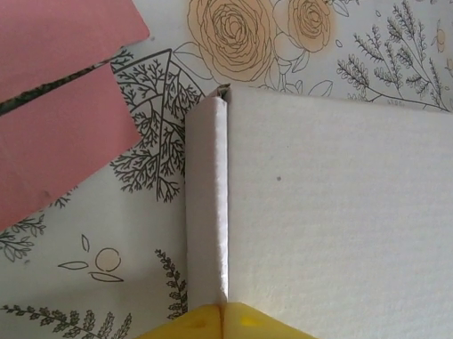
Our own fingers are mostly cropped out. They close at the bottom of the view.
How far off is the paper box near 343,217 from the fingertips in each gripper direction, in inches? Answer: 1.5 inches right, 0.7 inches up and 1.1 inches forward to reach the paper box near 343,217.
